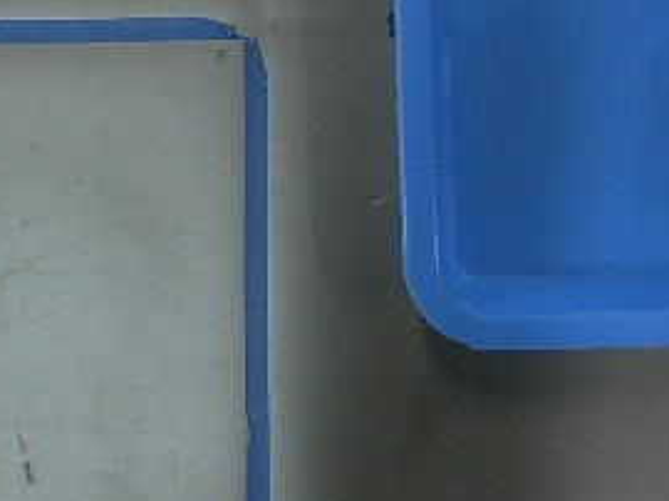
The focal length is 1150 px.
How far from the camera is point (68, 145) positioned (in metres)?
0.49

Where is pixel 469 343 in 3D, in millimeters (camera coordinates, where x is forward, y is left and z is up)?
(472, -54, -37)

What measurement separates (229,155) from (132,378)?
0.11m

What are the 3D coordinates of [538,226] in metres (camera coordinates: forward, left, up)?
(0.497, -0.086, 0.010)

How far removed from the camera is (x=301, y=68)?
1.594ft

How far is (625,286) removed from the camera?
497 mm

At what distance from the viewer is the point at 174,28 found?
48.1 cm

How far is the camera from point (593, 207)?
49.7 centimetres

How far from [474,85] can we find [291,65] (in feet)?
0.25

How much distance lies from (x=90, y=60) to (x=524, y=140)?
0.613 feet

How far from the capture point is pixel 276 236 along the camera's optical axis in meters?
0.49

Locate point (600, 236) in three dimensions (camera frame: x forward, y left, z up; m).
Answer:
(0.499, -0.111, 0.006)

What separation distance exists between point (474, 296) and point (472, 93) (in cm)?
8.5

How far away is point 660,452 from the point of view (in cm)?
51.4

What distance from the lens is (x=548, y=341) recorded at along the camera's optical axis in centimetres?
47.3

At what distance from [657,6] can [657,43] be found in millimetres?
15

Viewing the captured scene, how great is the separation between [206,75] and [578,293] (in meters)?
0.18

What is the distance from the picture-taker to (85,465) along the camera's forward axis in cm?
50.6
